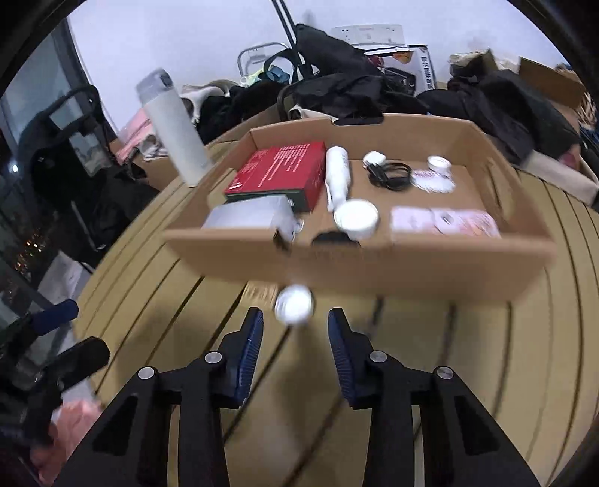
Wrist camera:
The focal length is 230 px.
Compute the position of the white tube relative to the camera in centimetres. Axis convention: x forward, y right, z up. (24.0, 4.6, 9.0)
What are the coordinates, in centimetres, of the tall white bottle in a camera-centered frame with axes x forward, y right, z up? (29.7, -19.1, 19.7)
What translation vector, in centimetres, points from the camera to the small white round jar? Axes: x forward, y right, z up. (17.2, 0.0, -4.0)
